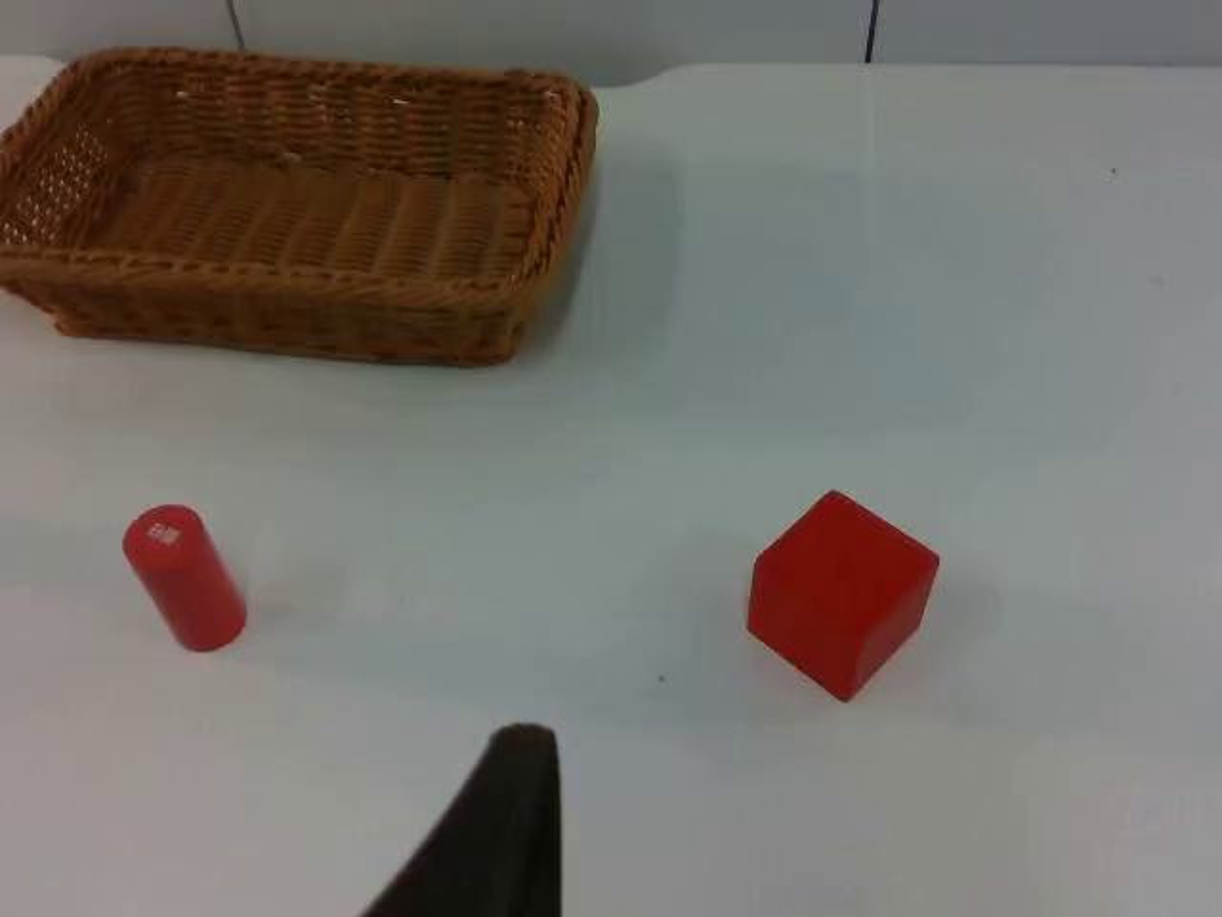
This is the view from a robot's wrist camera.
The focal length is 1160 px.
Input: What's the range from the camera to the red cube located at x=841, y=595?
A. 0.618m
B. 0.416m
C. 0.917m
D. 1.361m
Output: B
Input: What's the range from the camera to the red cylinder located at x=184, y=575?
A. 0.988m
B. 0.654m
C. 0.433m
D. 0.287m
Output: C
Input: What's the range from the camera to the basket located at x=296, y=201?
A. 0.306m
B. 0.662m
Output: B
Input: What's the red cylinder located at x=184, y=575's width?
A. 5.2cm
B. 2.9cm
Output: B
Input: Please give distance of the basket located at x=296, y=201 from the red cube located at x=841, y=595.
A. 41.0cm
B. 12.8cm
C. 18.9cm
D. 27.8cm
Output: A
